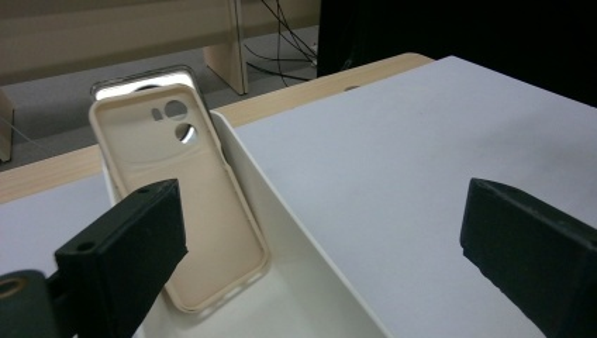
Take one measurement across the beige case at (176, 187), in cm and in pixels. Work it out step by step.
Actual size ~ 17.4 cm
Edges: (135, 94), (225, 297)
Apparent size = sqrt((225 - 135)**2 + (297 - 94)**2) = 222 px
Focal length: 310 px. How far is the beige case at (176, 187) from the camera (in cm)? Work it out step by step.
Depth = focal length * actual size / apparent size = 310 * 17.4 / 222 = 24.3 cm
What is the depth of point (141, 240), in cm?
7.3
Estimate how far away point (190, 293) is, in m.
0.23
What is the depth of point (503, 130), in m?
0.43
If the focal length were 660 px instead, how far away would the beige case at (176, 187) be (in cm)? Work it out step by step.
Depth = focal length * actual size / apparent size = 660 * 17.4 / 222 = 51.7 cm
